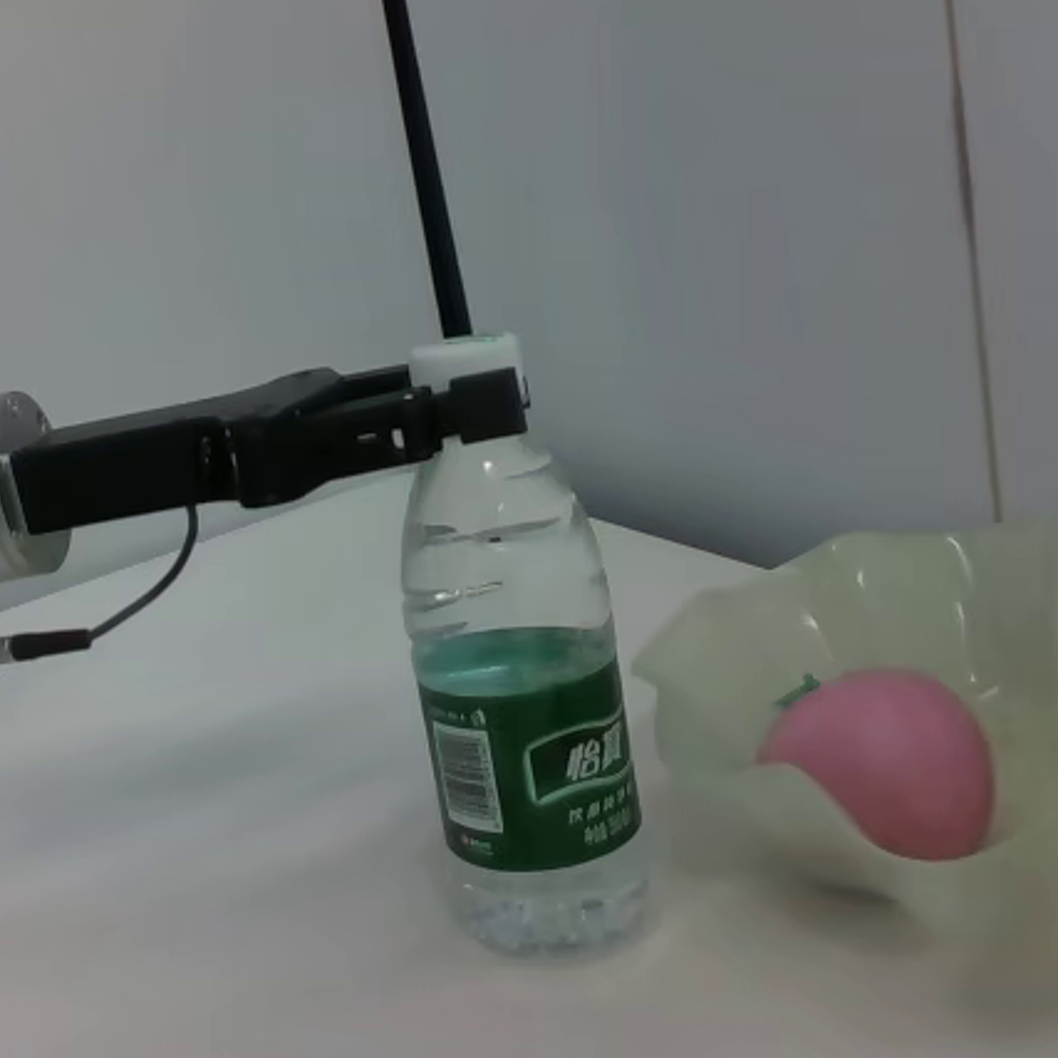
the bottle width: 0.06 meters
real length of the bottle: 0.15 meters
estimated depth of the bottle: 0.40 meters
